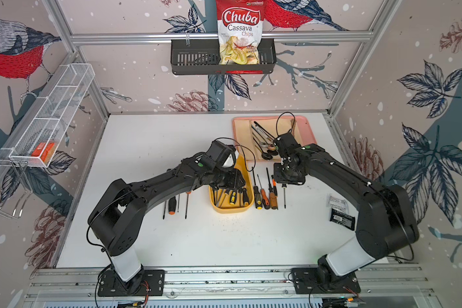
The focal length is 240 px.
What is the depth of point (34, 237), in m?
0.771
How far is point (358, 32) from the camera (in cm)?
94.3
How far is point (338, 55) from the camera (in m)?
1.056
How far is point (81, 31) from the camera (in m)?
0.952
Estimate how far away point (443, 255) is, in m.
0.694
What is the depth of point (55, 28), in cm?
88.9
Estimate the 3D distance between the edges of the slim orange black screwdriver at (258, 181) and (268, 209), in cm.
11.7
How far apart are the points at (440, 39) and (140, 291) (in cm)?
116.3
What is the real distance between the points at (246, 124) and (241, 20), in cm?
49.8
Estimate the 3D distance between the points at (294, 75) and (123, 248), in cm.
103.0
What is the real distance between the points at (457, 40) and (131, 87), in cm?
116.5
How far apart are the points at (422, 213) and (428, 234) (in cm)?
6.2
